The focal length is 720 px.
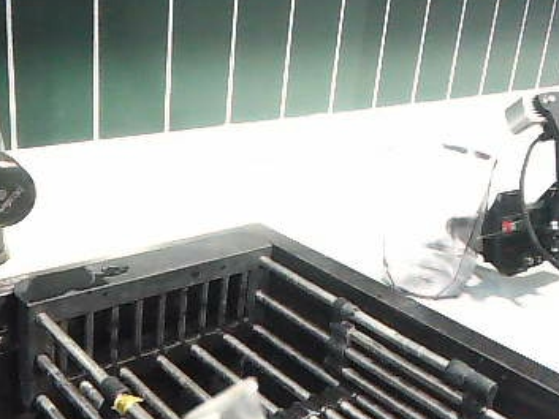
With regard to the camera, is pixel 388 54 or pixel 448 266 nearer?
pixel 448 266

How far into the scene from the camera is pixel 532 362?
17.86 inches

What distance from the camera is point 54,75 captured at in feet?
1.958

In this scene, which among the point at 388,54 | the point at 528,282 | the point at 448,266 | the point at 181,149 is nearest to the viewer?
the point at 448,266

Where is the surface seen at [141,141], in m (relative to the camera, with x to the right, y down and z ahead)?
(-0.130, -0.064, 0.672)

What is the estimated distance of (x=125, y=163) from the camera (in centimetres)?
65.8

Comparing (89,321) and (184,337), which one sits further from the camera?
(184,337)

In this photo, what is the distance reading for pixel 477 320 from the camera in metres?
0.513

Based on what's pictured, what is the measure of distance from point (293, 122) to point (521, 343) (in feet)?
1.289

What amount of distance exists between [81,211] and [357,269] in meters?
0.250

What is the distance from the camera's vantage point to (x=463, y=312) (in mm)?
522

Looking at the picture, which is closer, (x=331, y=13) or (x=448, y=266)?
(x=448, y=266)

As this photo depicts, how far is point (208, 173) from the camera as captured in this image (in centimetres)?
73.0

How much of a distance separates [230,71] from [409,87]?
302 mm

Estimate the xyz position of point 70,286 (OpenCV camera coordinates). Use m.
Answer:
(-0.143, 0.053, 0.484)

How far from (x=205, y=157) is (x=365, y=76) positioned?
0.255 m

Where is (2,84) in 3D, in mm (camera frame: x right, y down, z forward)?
(-223, -101, 569)

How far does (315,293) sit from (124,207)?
0.212 metres

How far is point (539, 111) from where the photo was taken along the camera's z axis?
0.514 meters

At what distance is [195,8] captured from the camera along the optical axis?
26.49 inches

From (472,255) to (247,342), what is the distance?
0.624 ft

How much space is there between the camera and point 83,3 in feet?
1.953

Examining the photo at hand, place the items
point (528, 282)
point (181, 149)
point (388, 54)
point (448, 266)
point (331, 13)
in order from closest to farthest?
point (448, 266), point (528, 282), point (181, 149), point (331, 13), point (388, 54)
